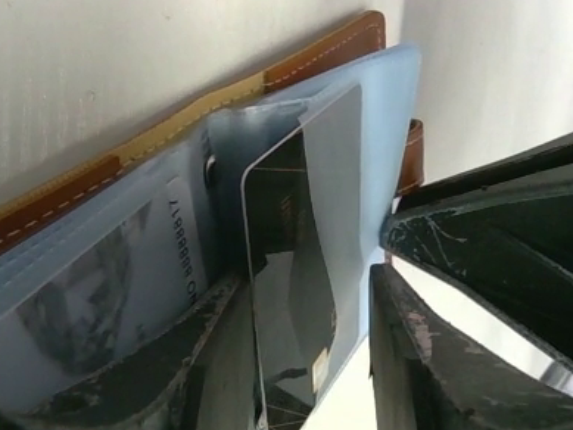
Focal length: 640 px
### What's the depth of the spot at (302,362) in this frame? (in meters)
0.163m

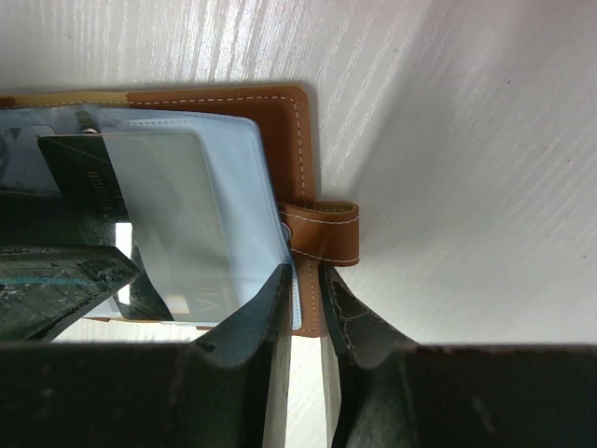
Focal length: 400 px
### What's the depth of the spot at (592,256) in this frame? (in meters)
0.130m

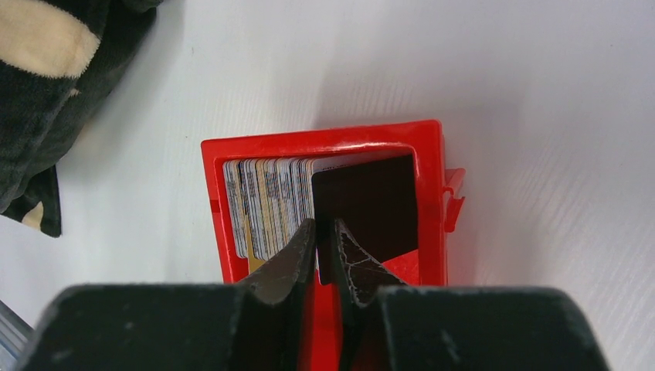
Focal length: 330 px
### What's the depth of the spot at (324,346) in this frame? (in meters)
0.240m

